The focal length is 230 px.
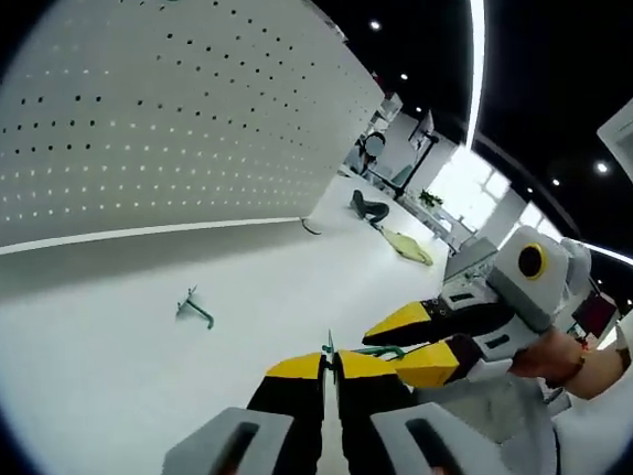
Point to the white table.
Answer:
(99, 337)

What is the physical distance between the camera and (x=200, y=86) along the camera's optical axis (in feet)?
0.662

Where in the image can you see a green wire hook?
[381,352]

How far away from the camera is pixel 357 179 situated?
178.4cm

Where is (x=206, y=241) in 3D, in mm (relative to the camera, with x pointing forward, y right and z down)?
(338, -172, 6)

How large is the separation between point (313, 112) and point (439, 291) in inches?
26.85

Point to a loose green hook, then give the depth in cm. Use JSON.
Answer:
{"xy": [195, 308], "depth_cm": 22.8}

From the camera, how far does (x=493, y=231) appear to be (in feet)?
14.641

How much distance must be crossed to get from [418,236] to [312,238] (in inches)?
36.71

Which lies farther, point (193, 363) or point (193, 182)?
point (193, 182)

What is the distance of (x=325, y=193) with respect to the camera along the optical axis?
36.73 inches

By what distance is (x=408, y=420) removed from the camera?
4.5 centimetres

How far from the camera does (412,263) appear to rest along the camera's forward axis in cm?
79.4

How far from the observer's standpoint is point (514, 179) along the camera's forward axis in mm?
3985

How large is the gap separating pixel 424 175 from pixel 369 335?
5879 millimetres

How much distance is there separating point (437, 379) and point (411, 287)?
0.547 metres

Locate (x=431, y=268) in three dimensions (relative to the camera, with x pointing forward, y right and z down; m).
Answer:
(0.883, 0.479, 0.127)

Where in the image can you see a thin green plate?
(329,346)

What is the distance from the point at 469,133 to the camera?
3.591 m

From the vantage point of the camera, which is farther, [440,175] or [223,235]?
[440,175]

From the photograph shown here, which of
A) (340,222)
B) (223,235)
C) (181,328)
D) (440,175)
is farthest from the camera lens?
(440,175)
